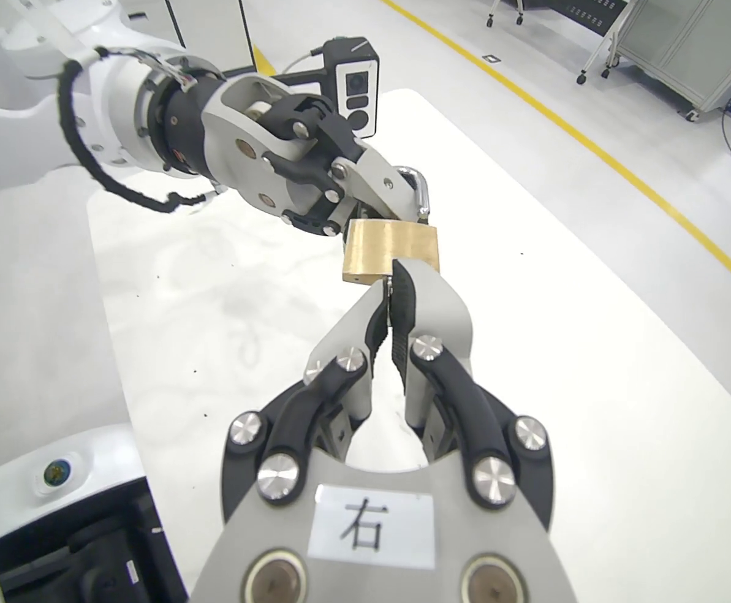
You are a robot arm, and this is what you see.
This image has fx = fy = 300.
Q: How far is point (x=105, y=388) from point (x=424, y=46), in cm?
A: It's about 314.1 cm.
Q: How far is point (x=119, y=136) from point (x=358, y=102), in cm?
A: It's about 15.8 cm.
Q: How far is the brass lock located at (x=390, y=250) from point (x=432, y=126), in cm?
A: It's about 48.4 cm.
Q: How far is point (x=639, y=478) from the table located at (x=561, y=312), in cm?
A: It's about 19.1 cm.
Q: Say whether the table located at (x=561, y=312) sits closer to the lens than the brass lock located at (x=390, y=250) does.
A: no
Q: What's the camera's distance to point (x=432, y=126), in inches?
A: 19.8 in or so.
